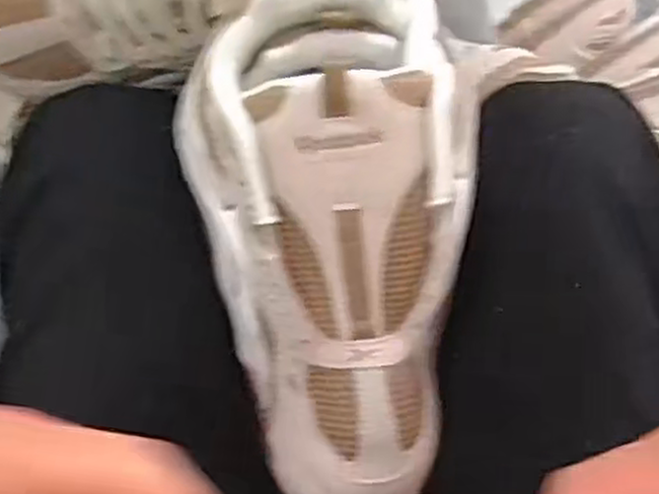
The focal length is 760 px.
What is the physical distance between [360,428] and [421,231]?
9.2 cm

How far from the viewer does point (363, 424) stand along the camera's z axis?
33.4cm

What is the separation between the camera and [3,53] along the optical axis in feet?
1.267

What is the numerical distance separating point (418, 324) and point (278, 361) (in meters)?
0.067

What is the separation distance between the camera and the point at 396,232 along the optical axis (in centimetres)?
31.6

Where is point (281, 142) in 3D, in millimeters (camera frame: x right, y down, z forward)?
(-18, -40, 301)

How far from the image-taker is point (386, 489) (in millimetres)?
340

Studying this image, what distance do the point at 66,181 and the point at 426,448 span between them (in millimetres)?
217

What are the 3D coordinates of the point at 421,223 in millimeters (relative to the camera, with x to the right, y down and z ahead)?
(39, -9, 318)

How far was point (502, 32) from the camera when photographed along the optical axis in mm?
630

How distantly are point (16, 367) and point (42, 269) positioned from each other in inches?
1.93

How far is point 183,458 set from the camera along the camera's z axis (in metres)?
0.219

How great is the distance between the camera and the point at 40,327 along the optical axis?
1.240ft

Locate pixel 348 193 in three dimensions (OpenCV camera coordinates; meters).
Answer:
(0.008, -0.021, 0.310)

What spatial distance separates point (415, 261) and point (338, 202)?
0.142 ft

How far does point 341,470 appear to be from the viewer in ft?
1.121

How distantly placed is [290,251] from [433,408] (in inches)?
4.13

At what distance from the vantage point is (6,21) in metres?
0.378
